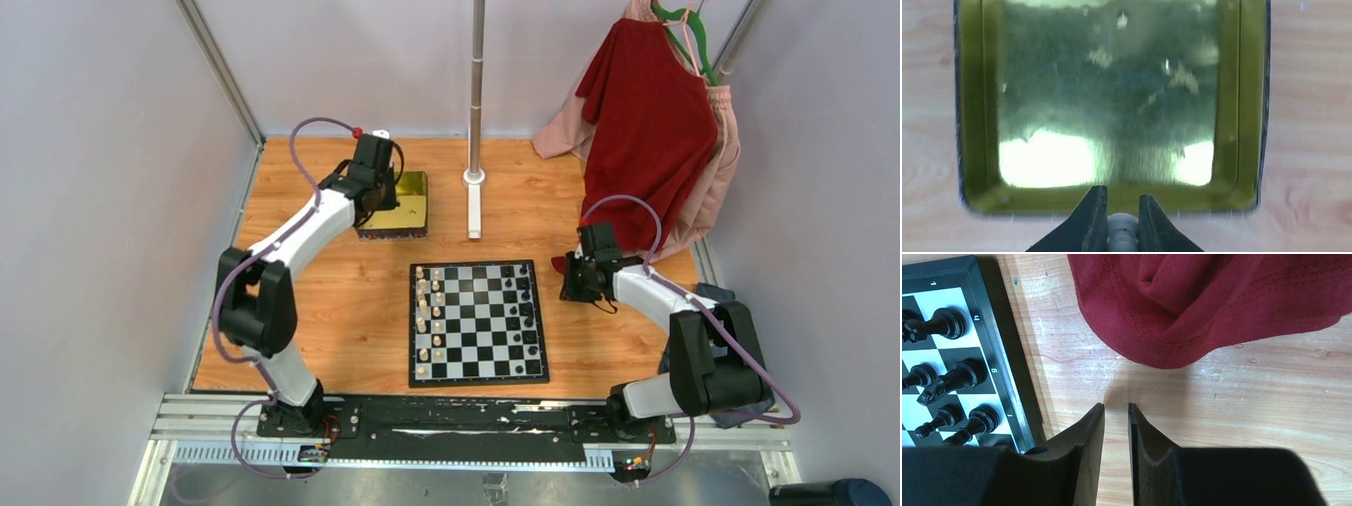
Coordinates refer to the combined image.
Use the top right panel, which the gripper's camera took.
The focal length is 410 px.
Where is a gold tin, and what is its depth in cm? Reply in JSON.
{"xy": [964, 106], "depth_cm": 22.5}
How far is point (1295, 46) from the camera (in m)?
0.277
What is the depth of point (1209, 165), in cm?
27.7
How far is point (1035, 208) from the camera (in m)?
0.248
